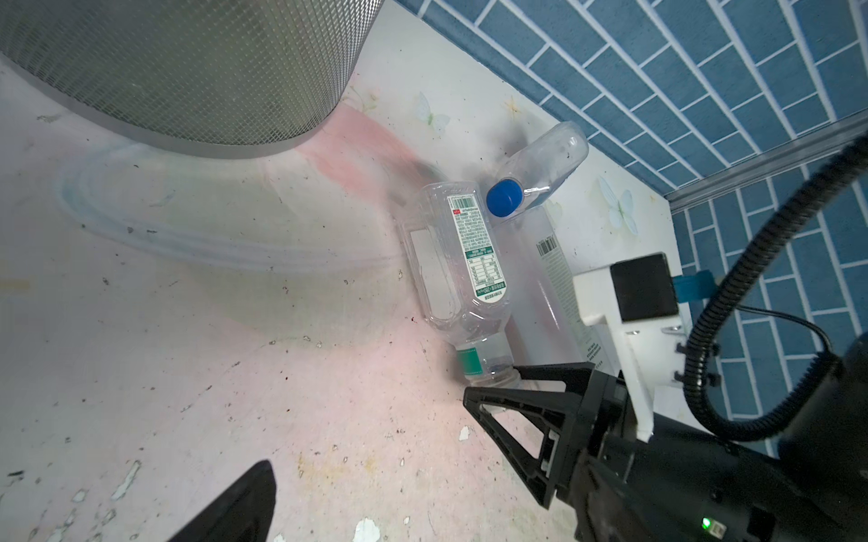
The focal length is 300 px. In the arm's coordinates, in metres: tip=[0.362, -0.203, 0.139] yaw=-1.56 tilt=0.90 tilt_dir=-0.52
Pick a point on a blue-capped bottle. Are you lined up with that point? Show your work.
Blue-capped bottle: at (540, 164)
Going straight down, the gripper lands at: (312, 429)
Error right in the image: about 0.184 m
Error up in the image: about 0.224 m
Image right, in the arm's axes = (cos(yaw), sin(yaw)) = (cos(-1.56), sin(-1.56)) = (0.011, -1.000)
Image up, in the arm's axes = (-sin(yaw), cos(yaw)) = (1.000, 0.011)
Move = error right * image right + error up * image up = 0.184 * (0.011, -1.000) + 0.224 * (1.000, 0.011) = (0.226, -0.182) m
New position = tip + move = (0.362, -0.203) + (0.226, -0.182) = (0.588, -0.385) m
Length of the move = sqrt(0.226^2 + (-0.182)^2) = 0.290 m
Lined up (within 0.02 m)? 0.290 >= 0.02, so no
